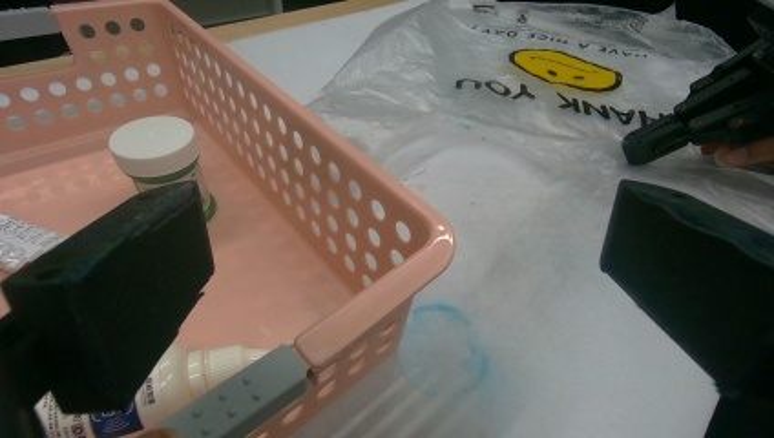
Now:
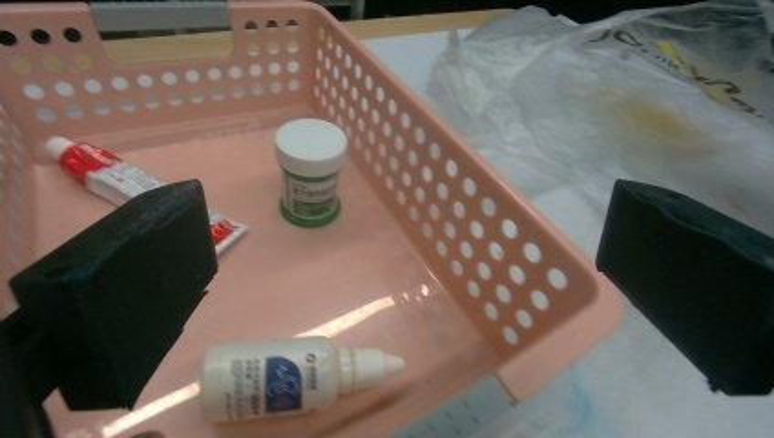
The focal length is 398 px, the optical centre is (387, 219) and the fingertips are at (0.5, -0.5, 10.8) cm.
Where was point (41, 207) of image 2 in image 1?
out of view
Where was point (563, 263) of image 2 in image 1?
[402, 213]
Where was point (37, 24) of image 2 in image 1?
out of view
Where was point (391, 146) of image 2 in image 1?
[252, 133]
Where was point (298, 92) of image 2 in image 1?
[168, 96]
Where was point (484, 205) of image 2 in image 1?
[331, 171]
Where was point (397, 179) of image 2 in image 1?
[265, 166]
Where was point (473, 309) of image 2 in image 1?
[355, 285]
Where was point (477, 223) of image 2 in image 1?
[332, 192]
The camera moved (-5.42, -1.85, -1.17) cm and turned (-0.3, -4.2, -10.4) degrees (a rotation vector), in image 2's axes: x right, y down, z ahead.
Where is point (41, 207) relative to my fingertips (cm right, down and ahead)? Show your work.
Match in image 1: out of view, so can't triangulate
Depth ≈ 22.8 cm
Right of the camera ≈ -20.1 cm
Down from the camera ≈ -0.7 cm
Offset = (right, down, depth) − fingertips = (-20.1, -0.7, 22.8) − (0.5, -0.5, 10.8) = (-20.6, -0.2, 12.0) cm
Between the fingers? no
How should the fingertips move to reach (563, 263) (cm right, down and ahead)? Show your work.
Match in image 1: (402, 213)
Lens distortion: small
With the camera's turn undone = (402, 213) rotated by (0.3, 4.2, 10.4) degrees = (432, 216)
Disparity in x = 432 − 563 = -131 px
Pixels from centre = 432 − 387 = 45 px
Depth = (focal length × move right − pixels from centre × move ahead) ÷ disparity = (398 × (-5.42) − 45 × (-1.17)) ÷ (-131) = (-2157.16 − (-52.65)) ÷ (-131) = -2104.51 ÷ (-131) = 16.1 cm
Right of the camera = (x − centre x) × depth ÷ focal length = (563 − 387) × 16.1 ÷ 398 = 7.1 cm
Down from the camera = (y − centre y) × depth ÷ focal length = (263 − 219) × 16.1 ÷ 398 = 1.8 cm
Offset = (right, down, depth) − fingertips = (7.1, 1.8, 16.1) − (0.5, -0.5, 10.8) = (6.6, 2.3, 5.3) cm
Between the fingers? no
